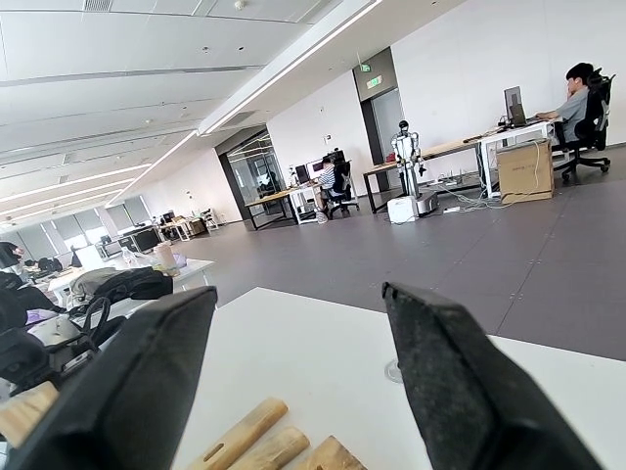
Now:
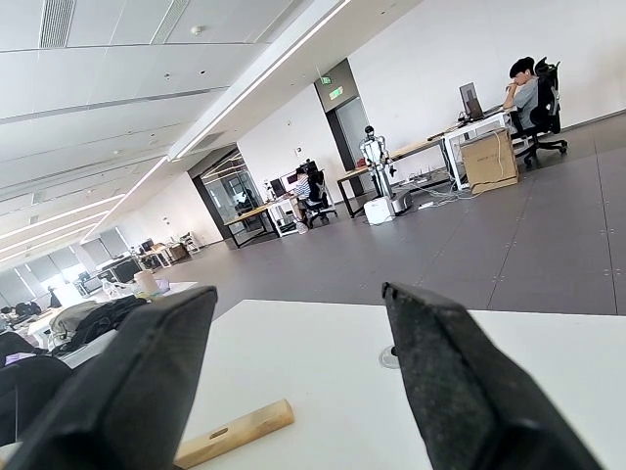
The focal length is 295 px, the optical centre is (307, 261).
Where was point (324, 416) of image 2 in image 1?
[323, 420]
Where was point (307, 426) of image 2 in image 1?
[306, 427]
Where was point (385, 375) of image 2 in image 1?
[390, 387]
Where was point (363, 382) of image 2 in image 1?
[366, 392]
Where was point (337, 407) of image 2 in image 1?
[338, 414]
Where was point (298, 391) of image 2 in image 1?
[301, 390]
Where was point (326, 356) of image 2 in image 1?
[332, 359]
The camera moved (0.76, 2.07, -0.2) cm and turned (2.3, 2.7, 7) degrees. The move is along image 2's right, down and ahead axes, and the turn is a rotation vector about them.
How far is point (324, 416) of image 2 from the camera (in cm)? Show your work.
Same point in image 1: (323, 420)
Lens distortion: small
Without the rotation = (323, 420) rotated by (-2.3, -2.7, -7) degrees = (330, 433)
Parallax in y = 433 - 416 = 17 px
Pixels from centre = 433 - 261 = 172 px
Depth = (focal length · move down - pixels from centre · move ahead) / parallax = (295 · 2.07 - 172 · (-0.2)) / 17 = (610.65 - (-34.4)) / 17 = 645.05 / 17 = 37.9 cm
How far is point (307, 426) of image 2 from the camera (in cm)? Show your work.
Same point in image 1: (306, 427)
Lens distortion: small
Without the rotation = (306, 427) rotated by (-2.3, -2.7, -7) degrees = (313, 443)
Parallax in y = 443 - 426 = 17 px
Pixels from centre = 443 - 261 = 182 px
Depth = (focal length · move down - pixels from centre · move ahead) / parallax = (295 · 2.07 - 182 · (-0.2)) / 17 = (610.65 - (-36.4)) / 17 = 647.05 / 17 = 38.1 cm
